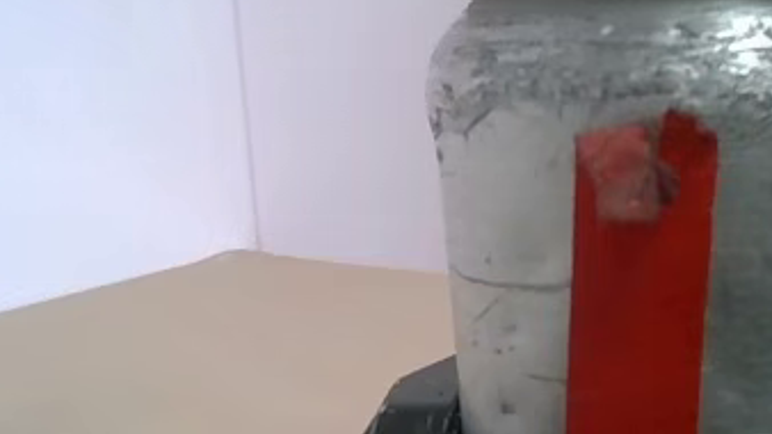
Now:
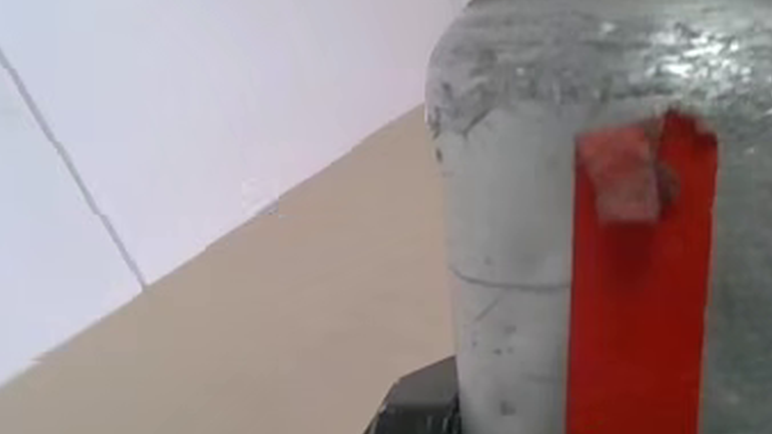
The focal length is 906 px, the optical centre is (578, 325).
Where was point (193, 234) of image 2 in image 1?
out of view
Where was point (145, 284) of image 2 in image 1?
out of view
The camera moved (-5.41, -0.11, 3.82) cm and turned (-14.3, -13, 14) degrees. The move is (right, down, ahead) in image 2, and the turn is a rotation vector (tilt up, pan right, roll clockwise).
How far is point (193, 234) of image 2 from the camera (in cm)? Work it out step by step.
Same point in image 1: out of view, so can't triangulate
Estimated depth ≈ 67.8 cm
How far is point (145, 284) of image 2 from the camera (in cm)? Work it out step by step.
Same point in image 1: out of view, so can't triangulate
Estimated depth ≈ 64.7 cm
